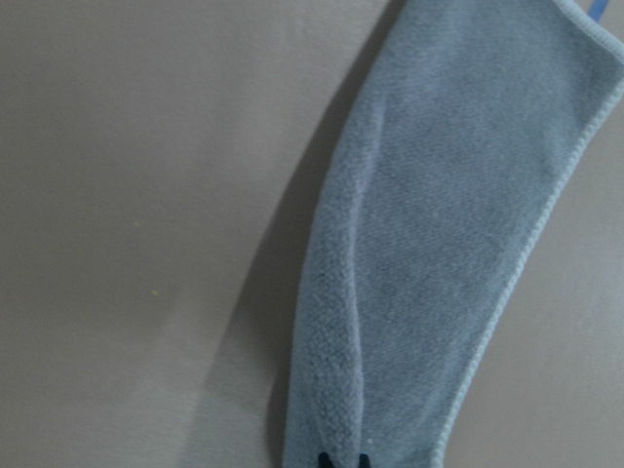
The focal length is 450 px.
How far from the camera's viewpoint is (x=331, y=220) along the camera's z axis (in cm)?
17.3

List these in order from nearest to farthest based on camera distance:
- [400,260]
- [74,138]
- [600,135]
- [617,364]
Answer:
[74,138] → [400,260] → [600,135] → [617,364]

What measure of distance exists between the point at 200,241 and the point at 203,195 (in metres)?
0.02

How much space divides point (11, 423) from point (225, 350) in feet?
0.23

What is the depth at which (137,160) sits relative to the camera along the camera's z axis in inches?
5.72

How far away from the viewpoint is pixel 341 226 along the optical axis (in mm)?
174

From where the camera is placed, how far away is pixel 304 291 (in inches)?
6.71

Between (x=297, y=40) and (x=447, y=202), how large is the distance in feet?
0.30

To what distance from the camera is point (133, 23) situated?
0.457 feet

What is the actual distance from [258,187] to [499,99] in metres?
0.12

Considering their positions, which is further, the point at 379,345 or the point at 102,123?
the point at 379,345

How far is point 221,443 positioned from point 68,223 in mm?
97

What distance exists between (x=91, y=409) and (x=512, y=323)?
19.0 centimetres

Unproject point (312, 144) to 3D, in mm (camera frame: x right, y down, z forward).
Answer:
(0, -34, 170)

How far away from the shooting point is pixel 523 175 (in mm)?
213

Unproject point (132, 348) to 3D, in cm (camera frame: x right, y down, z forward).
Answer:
(-6.0, 3.8, 15.2)

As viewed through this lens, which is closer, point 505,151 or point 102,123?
point 102,123

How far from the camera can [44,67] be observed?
0.430 feet

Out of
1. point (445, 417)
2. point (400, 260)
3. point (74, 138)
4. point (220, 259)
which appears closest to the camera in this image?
point (74, 138)

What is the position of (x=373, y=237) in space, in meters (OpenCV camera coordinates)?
(0.025, 0.001, 0.185)

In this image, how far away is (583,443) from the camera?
0.879 feet

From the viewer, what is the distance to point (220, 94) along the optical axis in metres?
0.15

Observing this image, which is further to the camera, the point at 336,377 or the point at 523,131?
the point at 523,131
